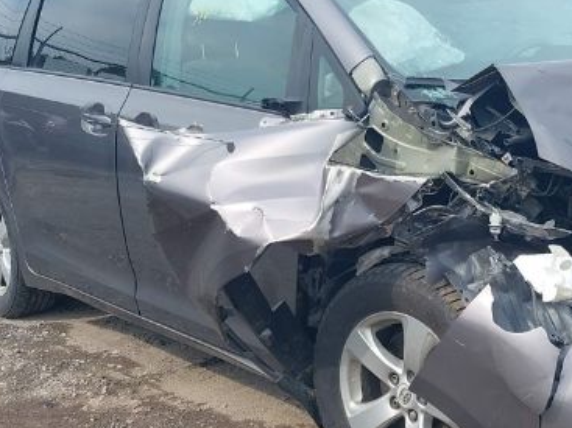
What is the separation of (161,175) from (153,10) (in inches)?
42.8

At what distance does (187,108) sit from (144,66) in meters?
0.45

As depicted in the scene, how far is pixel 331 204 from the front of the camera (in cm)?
331

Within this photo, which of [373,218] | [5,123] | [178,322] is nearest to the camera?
[373,218]

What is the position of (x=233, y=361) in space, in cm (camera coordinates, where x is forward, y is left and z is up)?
(434, 19, -55)

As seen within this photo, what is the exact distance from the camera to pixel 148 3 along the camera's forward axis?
4749mm

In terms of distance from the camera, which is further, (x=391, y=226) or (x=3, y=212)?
(x=3, y=212)

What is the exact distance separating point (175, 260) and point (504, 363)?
135cm

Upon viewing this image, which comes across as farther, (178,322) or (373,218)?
(178,322)

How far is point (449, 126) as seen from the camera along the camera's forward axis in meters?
3.37

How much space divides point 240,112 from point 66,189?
1.27m

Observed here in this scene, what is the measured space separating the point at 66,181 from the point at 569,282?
104 inches

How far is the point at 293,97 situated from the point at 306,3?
32 cm

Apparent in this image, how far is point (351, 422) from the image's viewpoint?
369cm

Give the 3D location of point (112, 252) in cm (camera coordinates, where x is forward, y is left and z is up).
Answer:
(480, 70, -16)

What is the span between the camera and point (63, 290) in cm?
544

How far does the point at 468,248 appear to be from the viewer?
130 inches

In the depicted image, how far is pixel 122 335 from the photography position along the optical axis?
5.90 meters

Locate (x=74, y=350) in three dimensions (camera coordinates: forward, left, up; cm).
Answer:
(568, 101, -66)

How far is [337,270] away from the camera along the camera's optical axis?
3.78m

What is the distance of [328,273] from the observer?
12.5 feet

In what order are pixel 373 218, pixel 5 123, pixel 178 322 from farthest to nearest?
pixel 5 123
pixel 178 322
pixel 373 218
